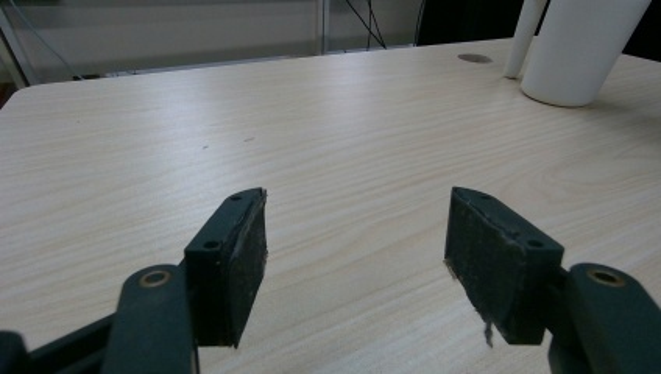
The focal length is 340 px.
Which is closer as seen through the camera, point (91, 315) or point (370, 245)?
point (91, 315)

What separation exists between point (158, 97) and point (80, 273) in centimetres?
21.5

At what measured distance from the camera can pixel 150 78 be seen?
1.187ft

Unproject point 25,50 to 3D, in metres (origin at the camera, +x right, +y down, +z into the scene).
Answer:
(-1.000, -0.447, 1.107)

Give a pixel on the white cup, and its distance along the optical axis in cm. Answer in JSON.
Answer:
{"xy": [582, 47], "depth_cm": 29.8}

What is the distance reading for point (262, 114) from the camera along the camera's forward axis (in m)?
0.30

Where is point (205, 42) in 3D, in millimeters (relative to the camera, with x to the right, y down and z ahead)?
(-488, -565, 1323)

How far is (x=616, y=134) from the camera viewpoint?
0.948ft

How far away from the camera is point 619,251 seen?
0.577ft

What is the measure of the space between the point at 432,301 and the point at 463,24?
4.314 feet

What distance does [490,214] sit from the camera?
8.5cm

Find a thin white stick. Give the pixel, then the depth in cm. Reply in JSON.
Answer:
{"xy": [524, 38], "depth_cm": 35.9}

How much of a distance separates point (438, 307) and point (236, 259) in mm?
105

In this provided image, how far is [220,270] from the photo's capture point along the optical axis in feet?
0.22

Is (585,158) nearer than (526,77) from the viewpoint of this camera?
Yes

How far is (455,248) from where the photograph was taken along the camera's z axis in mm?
99

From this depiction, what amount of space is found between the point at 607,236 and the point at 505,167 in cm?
7.3

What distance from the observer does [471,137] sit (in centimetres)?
27.4

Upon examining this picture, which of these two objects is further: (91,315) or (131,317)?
(91,315)
